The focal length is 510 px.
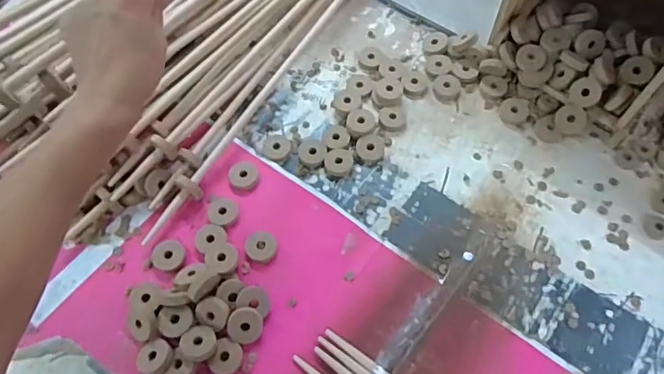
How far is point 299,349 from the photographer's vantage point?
1.684ft

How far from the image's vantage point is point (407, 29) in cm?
72.3

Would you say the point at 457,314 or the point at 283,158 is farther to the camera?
the point at 283,158

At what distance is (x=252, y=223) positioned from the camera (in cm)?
57.9

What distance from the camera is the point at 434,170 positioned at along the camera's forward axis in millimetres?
615

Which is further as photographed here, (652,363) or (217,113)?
(217,113)

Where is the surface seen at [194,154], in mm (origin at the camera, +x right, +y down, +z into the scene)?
(-162, -38, 596)

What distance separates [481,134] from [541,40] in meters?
0.145

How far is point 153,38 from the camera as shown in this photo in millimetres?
402

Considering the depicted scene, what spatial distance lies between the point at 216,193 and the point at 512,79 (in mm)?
407

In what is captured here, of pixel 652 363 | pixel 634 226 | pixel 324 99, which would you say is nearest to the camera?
pixel 652 363

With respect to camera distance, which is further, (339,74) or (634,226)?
(339,74)

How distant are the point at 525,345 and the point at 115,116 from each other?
0.441 m

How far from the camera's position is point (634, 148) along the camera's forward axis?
24.18 inches

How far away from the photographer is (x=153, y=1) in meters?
0.410

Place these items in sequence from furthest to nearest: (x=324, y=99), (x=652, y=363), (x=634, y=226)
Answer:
(x=324, y=99), (x=634, y=226), (x=652, y=363)

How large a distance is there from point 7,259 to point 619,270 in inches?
22.44

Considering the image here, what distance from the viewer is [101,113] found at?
0.372 m

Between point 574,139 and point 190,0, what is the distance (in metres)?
0.519

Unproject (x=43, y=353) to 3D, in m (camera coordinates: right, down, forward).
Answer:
(-0.294, 0.170, 0.517)

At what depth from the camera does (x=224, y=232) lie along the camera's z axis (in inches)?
22.44

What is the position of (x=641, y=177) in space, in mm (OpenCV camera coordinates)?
(368, -12, 603)

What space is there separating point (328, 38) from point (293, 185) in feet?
0.784
